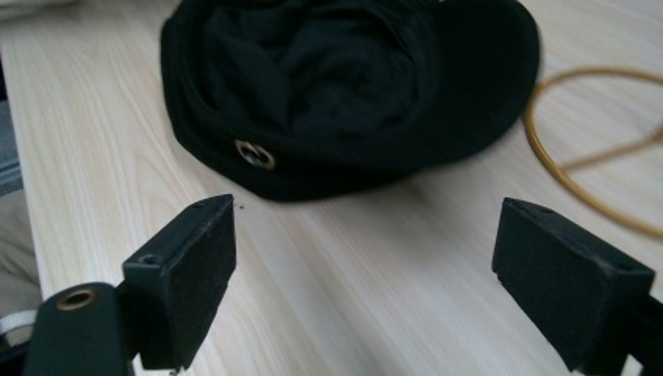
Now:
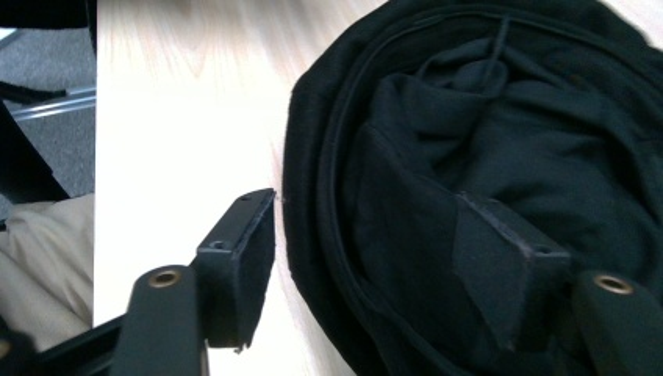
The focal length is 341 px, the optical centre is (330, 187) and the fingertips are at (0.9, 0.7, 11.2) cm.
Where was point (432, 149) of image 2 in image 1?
[272, 53]
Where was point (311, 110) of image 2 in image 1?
[174, 35]
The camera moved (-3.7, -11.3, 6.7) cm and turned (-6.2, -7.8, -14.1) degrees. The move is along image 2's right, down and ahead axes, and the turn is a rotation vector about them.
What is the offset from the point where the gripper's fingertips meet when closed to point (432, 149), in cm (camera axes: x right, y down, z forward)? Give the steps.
Same point in image 1: (272, 53)
Lens distortion: small
With the camera's turn undone = (272, 53) rotated by (6.2, 7.8, 14.1) degrees = (357, 5)
Parallax in y = 5 − 149 = -144 px
Pixels from centre = 5 − 187 = -182 px
Depth = (focal length × move down − pixels from centre × move ahead) ÷ parallax = (341 × (-11.3) − (-182) × 6.7) ÷ (-144) = (-3853.3 − (-1219.4)) ÷ (-144) = -2633.9 ÷ (-144) = 18.3 cm
Right of the camera = (x − centre x) × depth ÷ focal length = (432 − 330) × 18.3 ÷ 341 = 5.5 cm
Down from the camera = (y − centre y) × depth ÷ focal length = (149 − 187) × 18.3 ÷ 341 = -2.0 cm
Offset = (right, down, depth) − fingertips = (5.5, -2.0, 18.3) − (0.9, 0.7, 11.2) = (4.6, -2.7, 7.1) cm
Between the fingers? no
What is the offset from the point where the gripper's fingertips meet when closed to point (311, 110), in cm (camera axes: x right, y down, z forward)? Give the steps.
Same point in image 1: (174, 35)
Lens distortion: small
With the camera's turn undone = (174, 35) rotated by (6.2, 7.8, 14.1) degrees = (265, -32)
Parallax in y = -32 − 110 = -142 px
Pixels from centre = -32 − 187 = -219 px
Depth = (focal length × move down − pixels from centre × move ahead) ÷ parallax = (341 × (-11.3) − (-219) × 6.7) ÷ (-142) = (-3853.3 − (-1467.3)) ÷ (-142) = -2386 ÷ (-142) = 16.8 cm
Right of the camera = (x − centre x) × depth ÷ focal length = (311 − 330) × 16.8 ÷ 341 = -0.9 cm
Down from the camera = (y − centre y) × depth ÷ focal length = (110 − 187) × 16.8 ÷ 341 = -3.8 cm
Offset = (right, down, depth) − fingertips = (-0.9, -3.8, 16.8) − (0.9, 0.7, 11.2) = (-1.8, -4.5, 5.6) cm
Between the fingers? no
